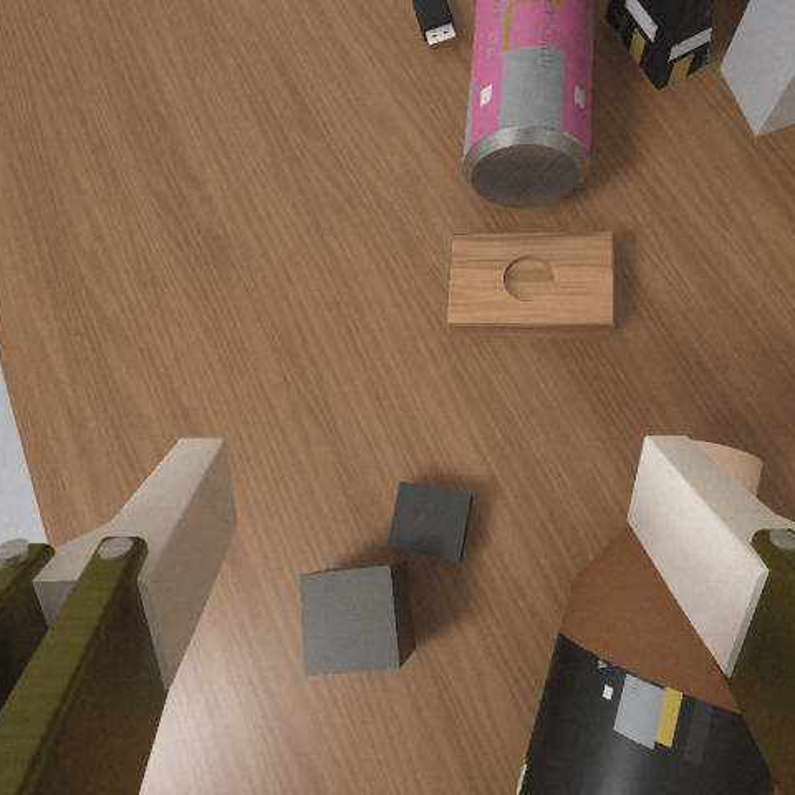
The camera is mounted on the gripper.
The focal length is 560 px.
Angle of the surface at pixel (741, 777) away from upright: 63 deg
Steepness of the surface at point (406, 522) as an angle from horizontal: 0 deg
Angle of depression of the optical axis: 72 deg
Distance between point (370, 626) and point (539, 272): 0.16 m
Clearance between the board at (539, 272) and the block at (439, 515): 0.07 m
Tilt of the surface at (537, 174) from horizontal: 90 deg
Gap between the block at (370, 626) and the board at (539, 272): 0.10 m
